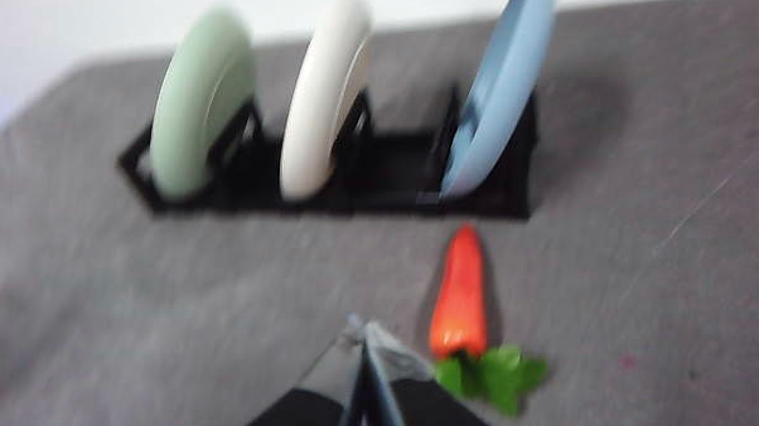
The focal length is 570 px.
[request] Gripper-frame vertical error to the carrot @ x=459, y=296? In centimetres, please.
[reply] 12.0 cm down
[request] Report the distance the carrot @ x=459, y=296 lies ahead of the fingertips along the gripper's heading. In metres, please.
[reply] 0.241 m
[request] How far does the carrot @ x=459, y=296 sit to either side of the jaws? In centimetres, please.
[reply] 6.7 cm right
